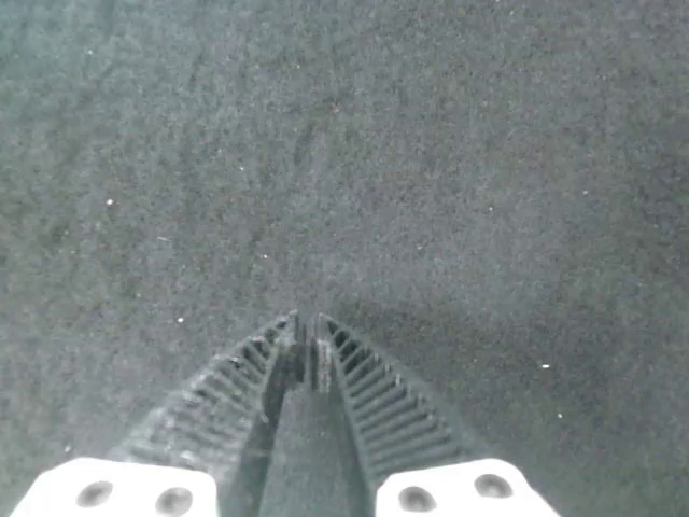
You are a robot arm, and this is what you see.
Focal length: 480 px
How far from pixel (x=180, y=100) is pixel (x=278, y=257), in centimetres? Digits only.

5.5

Tell me how far into the scene pixel (x=608, y=97) sits, measured from the camera. (Unit: centimetres) Digits only.

14.6

Please report the distance between the lens and pixel (x=82, y=409). (Unit: centimetres) Digits only.

13.8

I need to know: is pixel (x=180, y=100) over 30 cm from the camera? Reply YES or NO.

NO.

I'd like the distance from the camera to pixel (x=320, y=303). (Unit: centimetres) Digits only.

14.1

